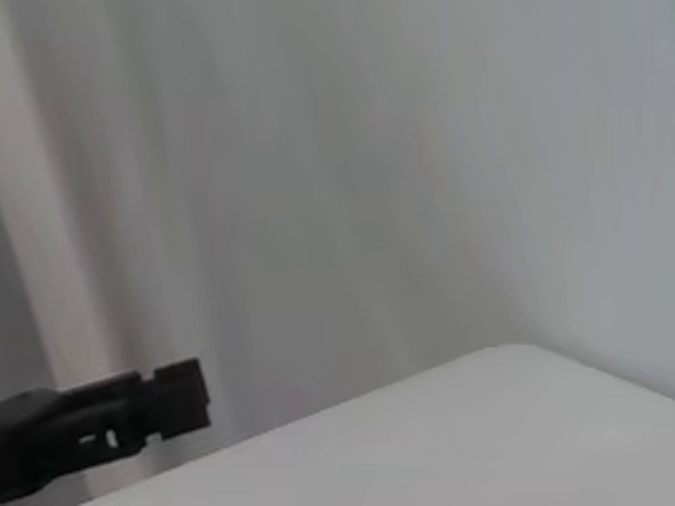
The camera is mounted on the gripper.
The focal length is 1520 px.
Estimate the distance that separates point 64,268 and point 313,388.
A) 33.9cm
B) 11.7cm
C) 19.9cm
A) 33.9cm
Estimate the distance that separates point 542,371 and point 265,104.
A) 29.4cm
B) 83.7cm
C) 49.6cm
A) 29.4cm
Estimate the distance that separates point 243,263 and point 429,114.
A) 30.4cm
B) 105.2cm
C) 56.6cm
A) 30.4cm
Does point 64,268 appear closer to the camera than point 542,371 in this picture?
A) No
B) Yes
A) No
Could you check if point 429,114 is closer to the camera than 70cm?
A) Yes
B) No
B) No
